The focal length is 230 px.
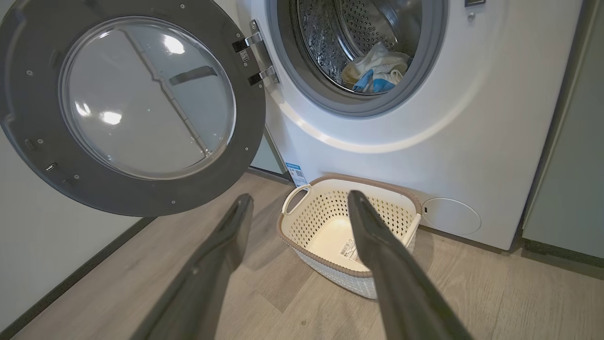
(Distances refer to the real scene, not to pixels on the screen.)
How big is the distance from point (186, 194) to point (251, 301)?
31.2 cm

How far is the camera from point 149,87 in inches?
16.22

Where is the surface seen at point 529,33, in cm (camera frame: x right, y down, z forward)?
(24.9, -14.9, 23.0)

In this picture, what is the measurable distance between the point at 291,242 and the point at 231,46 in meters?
0.419

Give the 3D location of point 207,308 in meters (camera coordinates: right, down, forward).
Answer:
(-0.025, 0.037, 0.061)

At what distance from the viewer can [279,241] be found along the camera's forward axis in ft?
2.325

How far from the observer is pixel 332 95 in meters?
0.511

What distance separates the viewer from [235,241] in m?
0.077

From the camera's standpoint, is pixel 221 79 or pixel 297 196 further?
pixel 297 196

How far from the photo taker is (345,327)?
1.503 ft

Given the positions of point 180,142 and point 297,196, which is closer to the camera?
point 180,142

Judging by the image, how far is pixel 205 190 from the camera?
53.1 cm

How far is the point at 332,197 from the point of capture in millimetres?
654

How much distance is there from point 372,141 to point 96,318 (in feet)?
3.334

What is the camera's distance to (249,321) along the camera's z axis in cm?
53.3

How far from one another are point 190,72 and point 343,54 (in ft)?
1.433

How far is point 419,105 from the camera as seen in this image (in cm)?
38.0

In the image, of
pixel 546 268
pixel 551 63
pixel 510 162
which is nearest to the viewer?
pixel 551 63

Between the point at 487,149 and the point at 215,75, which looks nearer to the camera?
the point at 487,149

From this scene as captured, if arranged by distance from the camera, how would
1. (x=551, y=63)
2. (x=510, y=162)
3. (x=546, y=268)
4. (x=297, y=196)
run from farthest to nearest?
(x=297, y=196) → (x=546, y=268) → (x=510, y=162) → (x=551, y=63)

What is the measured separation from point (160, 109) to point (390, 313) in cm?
49.7

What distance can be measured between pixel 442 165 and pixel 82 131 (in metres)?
0.624

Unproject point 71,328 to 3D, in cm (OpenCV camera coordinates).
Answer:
(-77.0, 53.1, 71.7)
